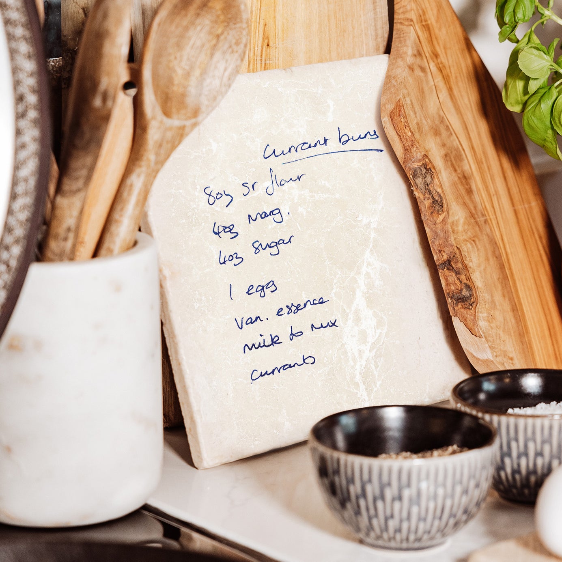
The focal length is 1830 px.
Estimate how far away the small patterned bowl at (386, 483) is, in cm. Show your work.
Endpoints: (312, 459), (494, 459)
True span ≈ 8.6 cm
Span in the image = 494 − 312 = 182 px
Distance = focal length × true span / span in the image = 1830 × 8.6 / 182 = 86.5 cm
